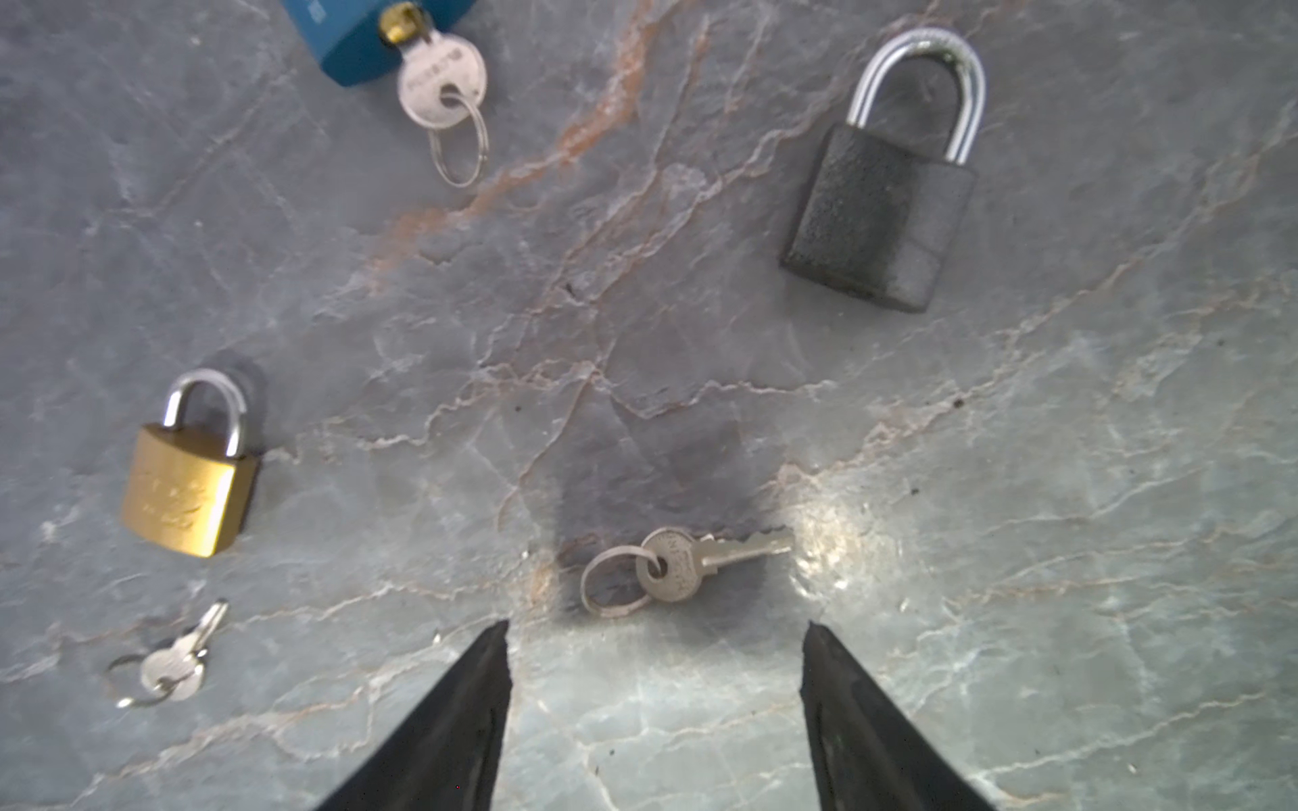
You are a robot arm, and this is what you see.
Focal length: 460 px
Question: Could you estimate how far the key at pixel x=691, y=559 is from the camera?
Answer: 11.5 centimetres

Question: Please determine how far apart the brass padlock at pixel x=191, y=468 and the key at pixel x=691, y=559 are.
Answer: 12.4 centimetres

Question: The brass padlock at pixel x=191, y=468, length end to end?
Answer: 4.3 centimetres

